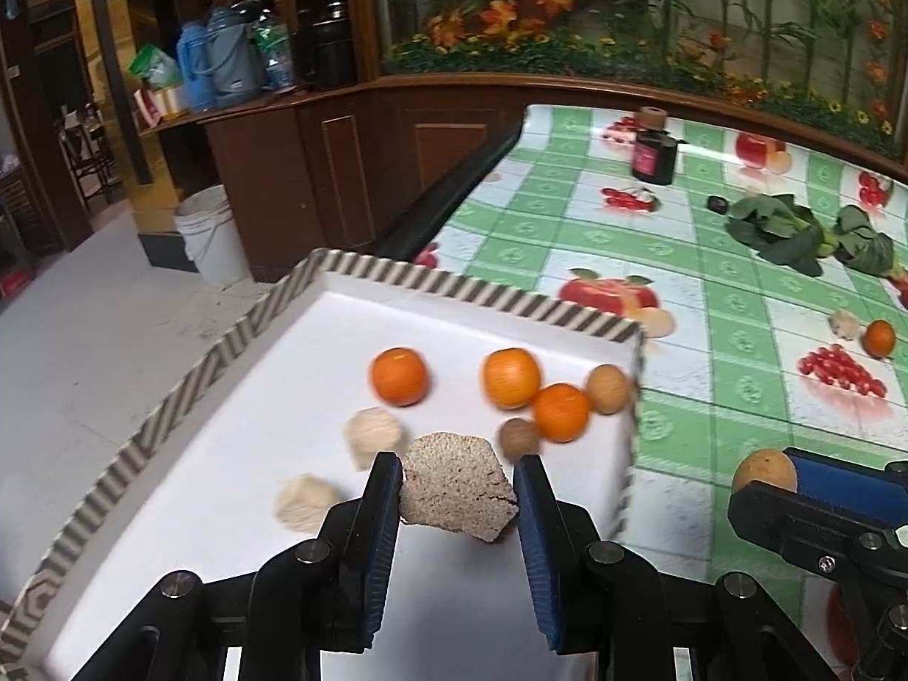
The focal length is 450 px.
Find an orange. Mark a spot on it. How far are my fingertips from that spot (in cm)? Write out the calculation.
Where the fingertips would meet: pixel (455, 479), depth ≈ 13.1 cm
Orange: pixel (512, 376), depth ≈ 23.1 cm
Ahead = object depth − fingertip depth = 23.1 − 13.1 = 10.0 cm
Right of the fingertips ≈ 2.9 cm
Down from the fingertips ≈ -2.7 cm
Total distance = √(ahead² + right² + down²) = √(10.0² + 2.9² + (-2.7)²) = 10.8 cm
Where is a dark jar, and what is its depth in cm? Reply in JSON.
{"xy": [654, 150], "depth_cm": 46.0}
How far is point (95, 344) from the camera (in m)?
1.567
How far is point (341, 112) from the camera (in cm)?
124.5
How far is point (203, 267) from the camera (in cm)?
170.9
